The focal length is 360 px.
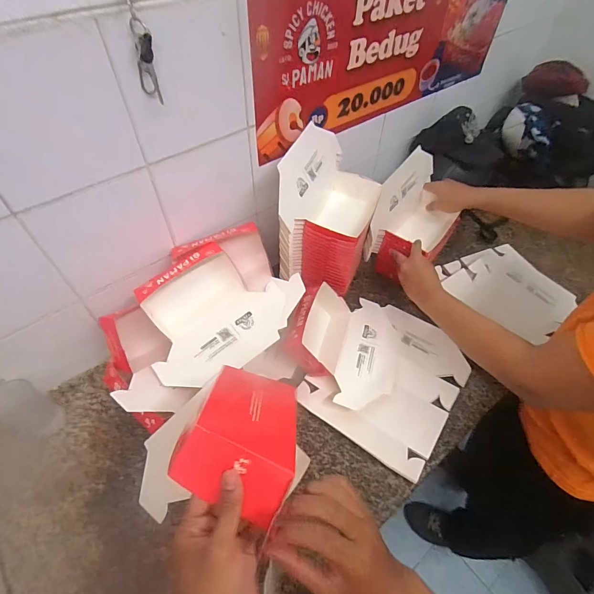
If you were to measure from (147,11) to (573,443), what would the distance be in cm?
90.1

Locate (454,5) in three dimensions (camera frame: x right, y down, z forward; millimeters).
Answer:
(356, -656, 806)

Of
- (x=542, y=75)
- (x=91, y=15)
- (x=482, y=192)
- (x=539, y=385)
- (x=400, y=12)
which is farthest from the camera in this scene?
(x=542, y=75)

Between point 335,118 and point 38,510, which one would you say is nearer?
point 38,510

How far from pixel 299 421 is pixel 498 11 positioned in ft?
3.729

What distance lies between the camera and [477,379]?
78.1 centimetres

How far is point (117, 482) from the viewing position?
664 millimetres

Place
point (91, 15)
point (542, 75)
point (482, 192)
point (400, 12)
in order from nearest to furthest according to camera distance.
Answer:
point (91, 15), point (400, 12), point (482, 192), point (542, 75)

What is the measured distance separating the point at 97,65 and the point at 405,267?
25.22 inches

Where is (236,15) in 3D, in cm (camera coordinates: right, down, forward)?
(-8.9, -41.5, 52.7)

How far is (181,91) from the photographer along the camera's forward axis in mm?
550

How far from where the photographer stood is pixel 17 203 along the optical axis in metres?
0.511

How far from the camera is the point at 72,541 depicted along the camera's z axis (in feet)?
2.010

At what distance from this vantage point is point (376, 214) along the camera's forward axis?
0.817m

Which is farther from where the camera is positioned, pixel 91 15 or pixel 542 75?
pixel 542 75

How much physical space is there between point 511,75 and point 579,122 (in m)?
0.320

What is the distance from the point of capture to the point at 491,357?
58.9 centimetres

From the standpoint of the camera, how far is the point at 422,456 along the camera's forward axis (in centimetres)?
69.4

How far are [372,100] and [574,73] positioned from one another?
28.76 inches

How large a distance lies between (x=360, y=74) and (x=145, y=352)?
0.744m

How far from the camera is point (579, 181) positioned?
1.180m

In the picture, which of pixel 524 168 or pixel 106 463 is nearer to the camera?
pixel 106 463

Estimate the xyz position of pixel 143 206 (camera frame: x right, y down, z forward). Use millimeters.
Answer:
(-275, -164, 644)
